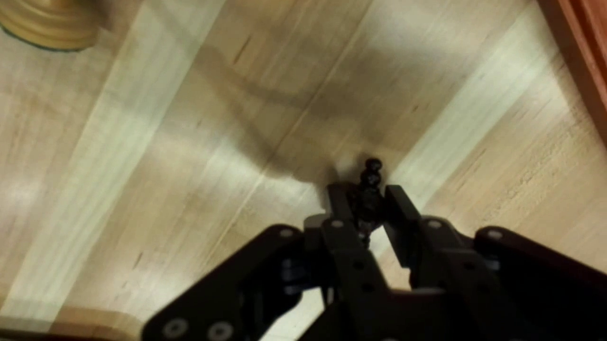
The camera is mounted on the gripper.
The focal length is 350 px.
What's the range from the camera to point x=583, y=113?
Around 16.3 cm
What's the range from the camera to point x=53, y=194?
Around 16.4 cm
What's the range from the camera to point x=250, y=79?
Around 15.0 cm
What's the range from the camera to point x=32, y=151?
Around 15.6 cm
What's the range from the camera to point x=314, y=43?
Around 14.5 cm
